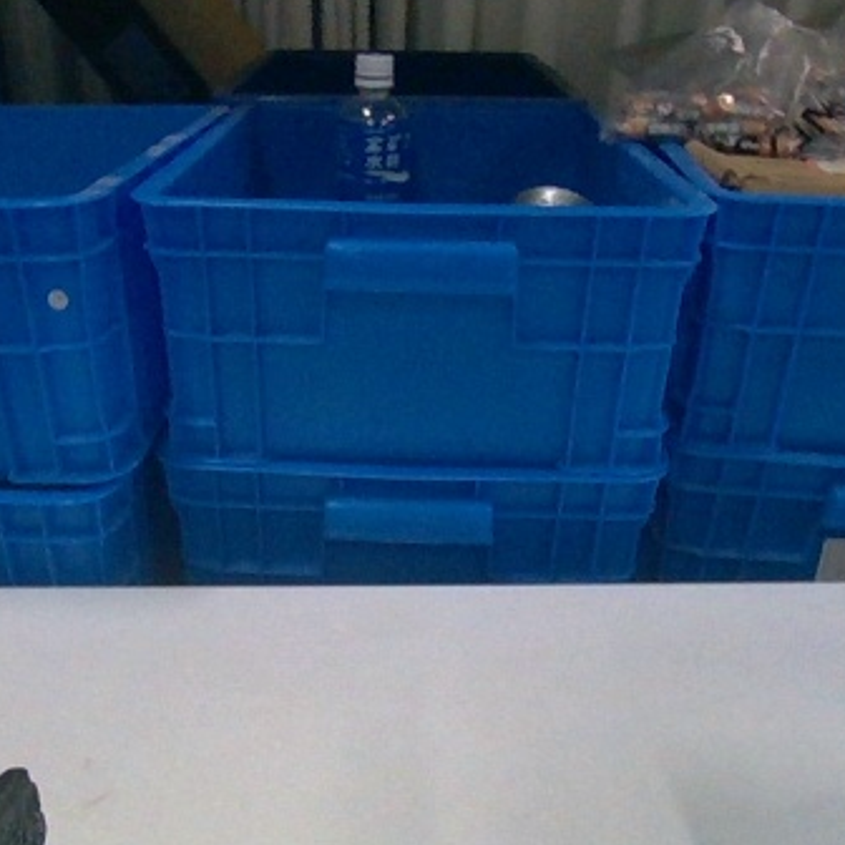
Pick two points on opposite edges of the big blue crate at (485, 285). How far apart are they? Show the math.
True size ≈ 29.0 cm
Edge pixels: (162, 285), (682, 285)
Size in pixels = 682 - 162 = 520 px
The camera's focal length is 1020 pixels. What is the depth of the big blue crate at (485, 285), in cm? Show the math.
Distance from the camera = focal length * true size / size in pixels = 1020 * 29.0 / 520 = 56.9 cm
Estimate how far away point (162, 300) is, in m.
0.58
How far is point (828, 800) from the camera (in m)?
0.45
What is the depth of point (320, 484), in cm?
62.3
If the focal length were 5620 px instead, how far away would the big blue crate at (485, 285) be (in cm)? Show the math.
Distance from the camera = focal length * true size / size in pixels = 5620 * 29.0 / 520 = 313.4 cm
